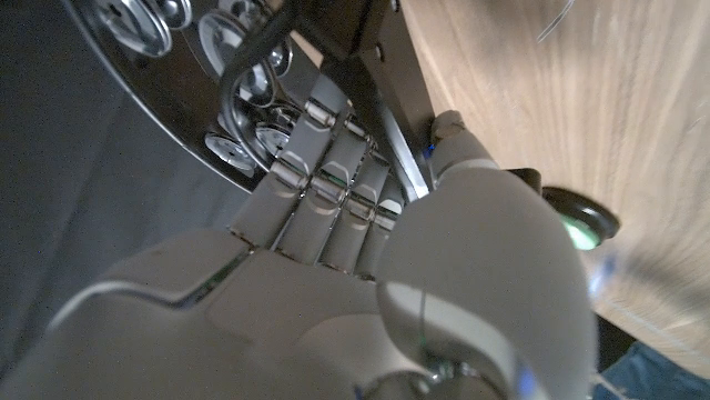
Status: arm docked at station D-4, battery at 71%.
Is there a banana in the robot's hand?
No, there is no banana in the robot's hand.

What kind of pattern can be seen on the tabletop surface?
The tabletop has a light wood-grain pattern.

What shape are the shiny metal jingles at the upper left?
Round, flat discs

The green button at pixel (x=577, y=222) from the point at (x=637, y=119), distance? Use a full sentence.
A string stretched from the green button at pixel (x=577, y=222) to the point at (x=637, y=119) would measure 16.7 centimeters.

I wonder if the point at (x=135, y=115) is further away from the camera than the green button at pixel (x=577, y=222).
Yep

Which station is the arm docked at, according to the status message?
Station D-4

